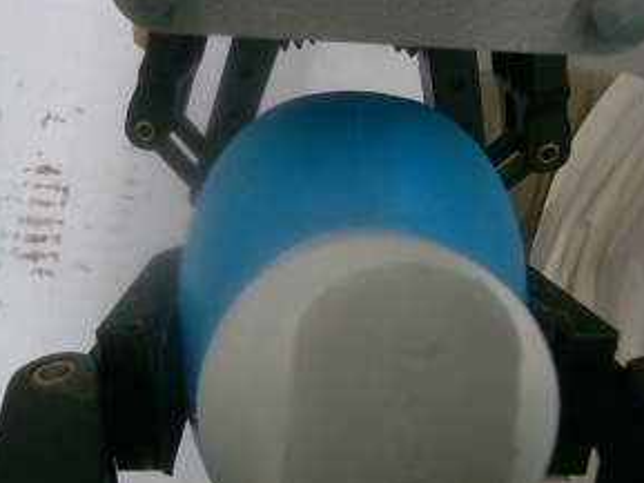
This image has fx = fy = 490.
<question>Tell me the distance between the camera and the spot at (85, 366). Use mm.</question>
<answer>68</answer>
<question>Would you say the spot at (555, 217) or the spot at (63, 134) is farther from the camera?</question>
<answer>spot at (555, 217)</answer>
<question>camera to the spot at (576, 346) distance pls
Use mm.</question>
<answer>74</answer>
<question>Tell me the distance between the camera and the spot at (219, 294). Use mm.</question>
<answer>68</answer>
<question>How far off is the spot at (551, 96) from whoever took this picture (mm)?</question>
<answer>109</answer>
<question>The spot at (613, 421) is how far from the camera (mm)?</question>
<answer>71</answer>
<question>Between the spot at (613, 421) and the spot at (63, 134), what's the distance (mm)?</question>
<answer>326</answer>
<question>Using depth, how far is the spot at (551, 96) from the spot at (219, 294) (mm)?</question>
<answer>86</answer>
